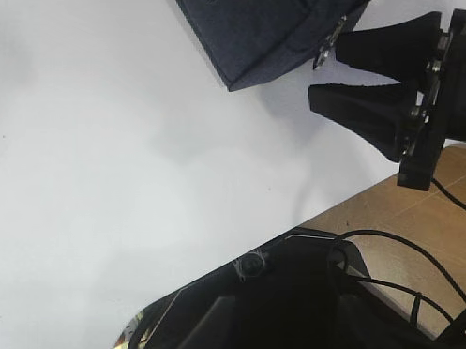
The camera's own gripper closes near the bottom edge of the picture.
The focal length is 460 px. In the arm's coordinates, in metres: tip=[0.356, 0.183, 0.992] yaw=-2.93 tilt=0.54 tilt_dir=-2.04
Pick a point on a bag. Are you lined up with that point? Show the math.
Bag: at (256, 39)
Where the gripper would land: (173, 267)
Offset right in the picture ≈ 0.041 m
Offset up in the picture ≈ 0.151 m
Picture right, in the arm's axes = (cos(yaw), sin(yaw)) = (cos(-2.93), sin(-2.93)) = (-0.978, -0.210)
Picture up, in the arm's axes = (-sin(yaw), cos(yaw)) = (0.210, -0.978)
Move = offset right * picture right + offset up * picture up = 0.041 * (-0.978, -0.210) + 0.151 * (0.210, -0.978) = (-0.008, -0.156) m
Target = tip + move = (0.356, 0.183) + (-0.008, -0.156) = (0.348, 0.027) m
Length of the move = sqrt((-0.008)^2 + (-0.156)^2) = 0.156 m
Lined up (within 0.02 m)? 0.156 >= 0.02, so no
